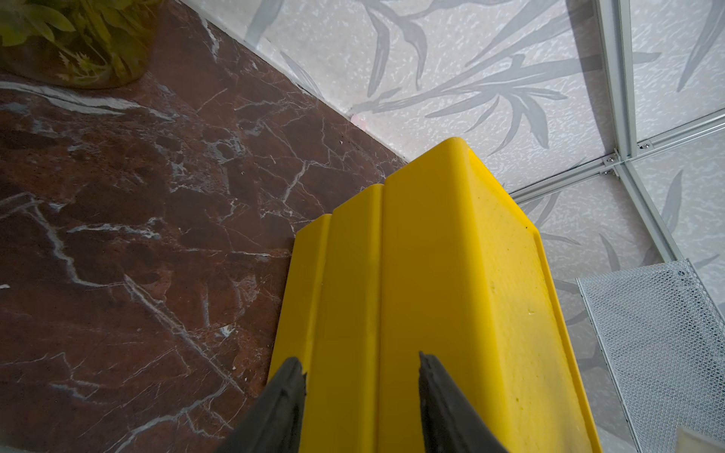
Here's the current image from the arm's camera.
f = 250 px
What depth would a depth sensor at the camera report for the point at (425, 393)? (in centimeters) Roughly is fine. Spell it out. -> nine centimetres
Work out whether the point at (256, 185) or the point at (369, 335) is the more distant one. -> the point at (256, 185)
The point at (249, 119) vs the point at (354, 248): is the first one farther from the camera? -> yep
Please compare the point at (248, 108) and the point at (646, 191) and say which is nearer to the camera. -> the point at (248, 108)
